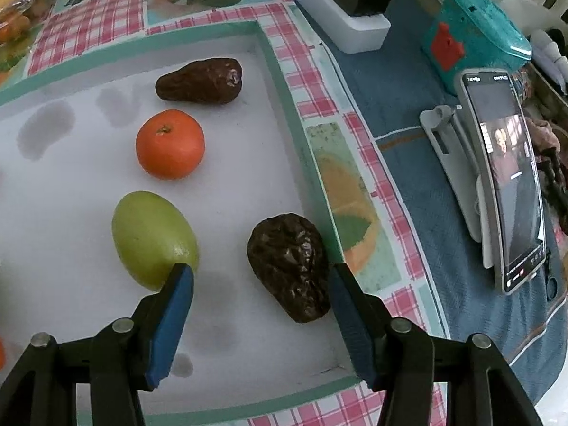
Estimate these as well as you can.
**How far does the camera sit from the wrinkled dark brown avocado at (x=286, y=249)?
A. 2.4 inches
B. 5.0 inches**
B

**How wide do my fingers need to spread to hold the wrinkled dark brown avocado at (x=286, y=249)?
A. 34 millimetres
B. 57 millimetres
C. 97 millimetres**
A

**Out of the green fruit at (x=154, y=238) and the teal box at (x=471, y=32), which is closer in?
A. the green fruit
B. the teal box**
A

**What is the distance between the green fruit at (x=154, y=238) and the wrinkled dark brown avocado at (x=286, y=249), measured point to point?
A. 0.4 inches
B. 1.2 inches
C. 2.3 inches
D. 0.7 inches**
C

